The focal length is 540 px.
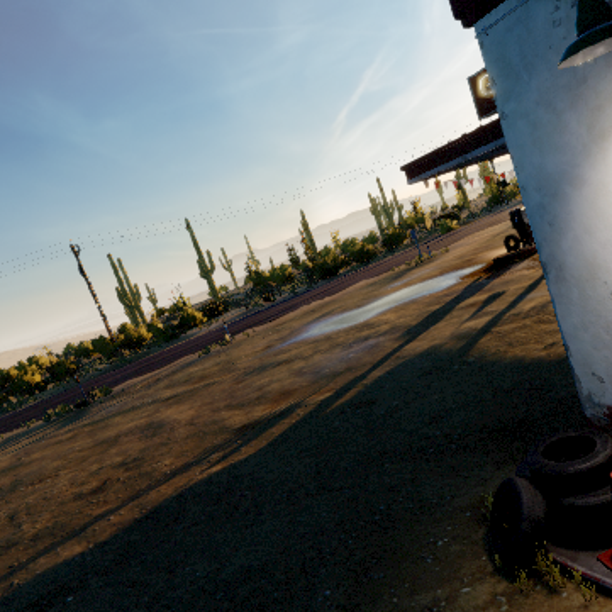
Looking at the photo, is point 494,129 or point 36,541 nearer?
point 36,541

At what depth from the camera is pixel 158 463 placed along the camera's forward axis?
37.1ft

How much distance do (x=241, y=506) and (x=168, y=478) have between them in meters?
2.94

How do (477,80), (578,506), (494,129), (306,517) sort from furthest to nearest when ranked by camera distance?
(477,80) > (494,129) > (306,517) > (578,506)

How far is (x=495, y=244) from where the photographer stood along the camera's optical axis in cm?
2623

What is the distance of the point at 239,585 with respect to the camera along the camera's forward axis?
569 centimetres

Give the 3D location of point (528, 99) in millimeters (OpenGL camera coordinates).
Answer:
(1657, 1519, -3986)

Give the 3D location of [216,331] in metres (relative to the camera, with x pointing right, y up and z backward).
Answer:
(-5.25, -1.63, -33.14)

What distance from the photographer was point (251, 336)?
24.8 meters

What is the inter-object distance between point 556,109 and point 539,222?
85cm

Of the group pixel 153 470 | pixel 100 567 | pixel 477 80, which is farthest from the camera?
pixel 477 80

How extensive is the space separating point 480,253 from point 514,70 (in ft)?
72.5

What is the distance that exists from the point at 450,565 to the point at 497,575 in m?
0.50

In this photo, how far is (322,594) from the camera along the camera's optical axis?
4.95 m

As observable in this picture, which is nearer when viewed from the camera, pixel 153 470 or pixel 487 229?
pixel 153 470

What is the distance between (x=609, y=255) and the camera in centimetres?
381

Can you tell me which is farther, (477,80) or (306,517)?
(477,80)

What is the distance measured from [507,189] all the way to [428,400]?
178 feet

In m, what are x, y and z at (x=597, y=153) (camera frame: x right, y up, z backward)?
(2.02, 1.05, -3.66)

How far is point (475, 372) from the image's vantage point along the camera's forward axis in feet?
30.8

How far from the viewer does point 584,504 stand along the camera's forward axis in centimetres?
376

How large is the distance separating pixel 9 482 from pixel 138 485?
6253mm

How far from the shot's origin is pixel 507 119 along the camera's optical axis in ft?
13.8
